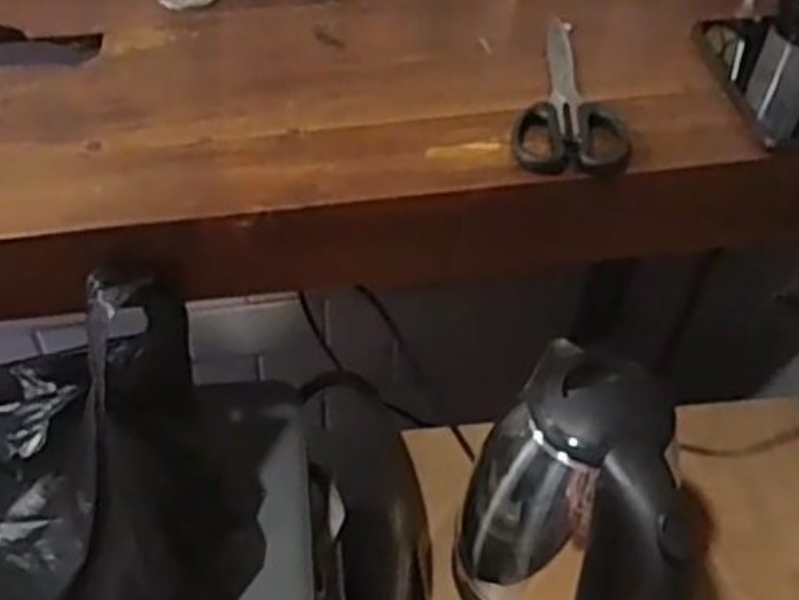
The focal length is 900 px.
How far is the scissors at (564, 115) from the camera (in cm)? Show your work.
Edge pixels: (557, 18), (557, 175)
True size across the view ≈ 10.9 cm
Size in the image = 175 - 18 = 157 px
Depth = focal length × true size / size in the image = 900 × 10.9 / 157 = 62.5 cm
